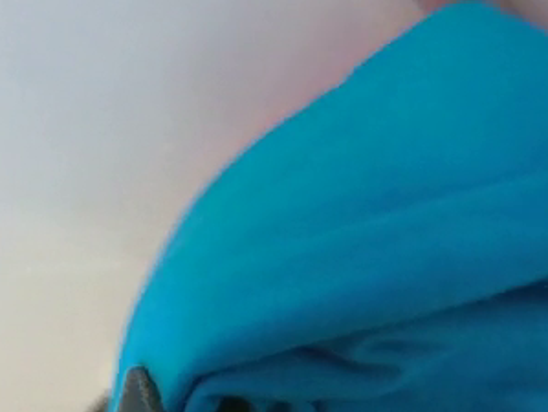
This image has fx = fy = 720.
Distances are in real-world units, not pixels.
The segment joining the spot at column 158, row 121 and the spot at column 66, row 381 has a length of 19.8 cm.
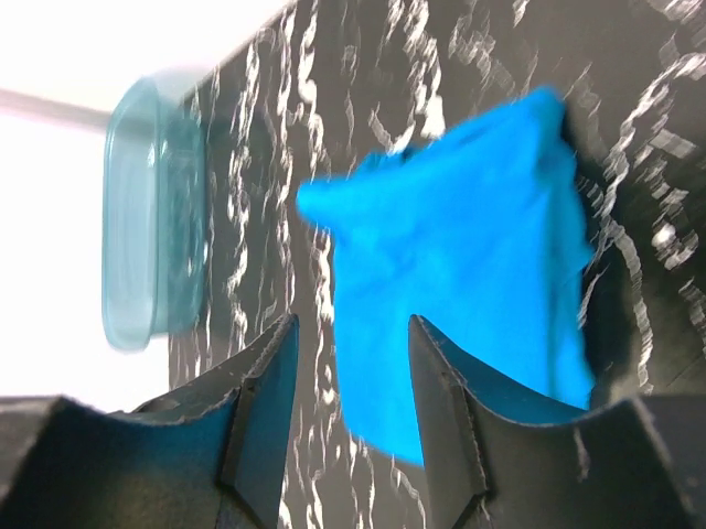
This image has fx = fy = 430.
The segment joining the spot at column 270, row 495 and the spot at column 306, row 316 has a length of 31.6 cm.
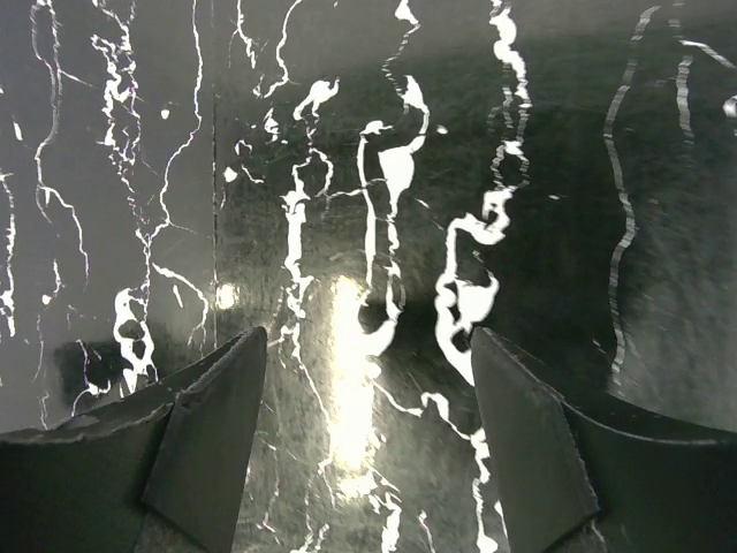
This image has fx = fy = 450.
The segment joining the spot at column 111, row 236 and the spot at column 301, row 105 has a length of 12.3 cm.
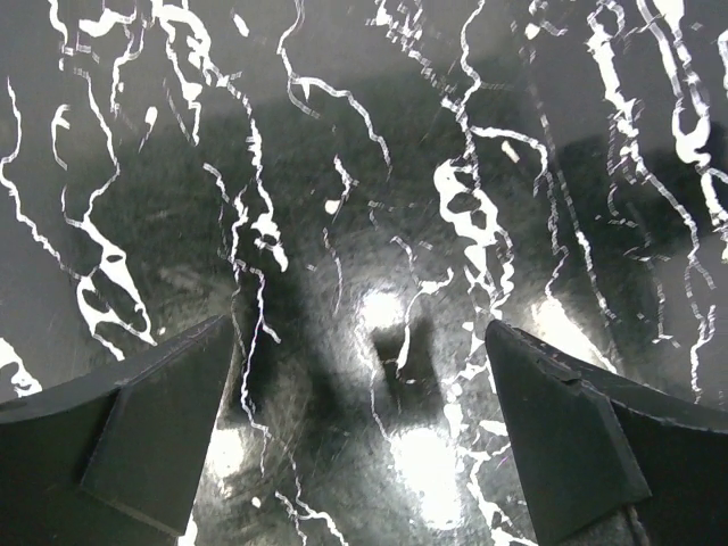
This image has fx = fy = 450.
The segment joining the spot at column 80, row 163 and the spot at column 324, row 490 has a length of 17.8 cm.
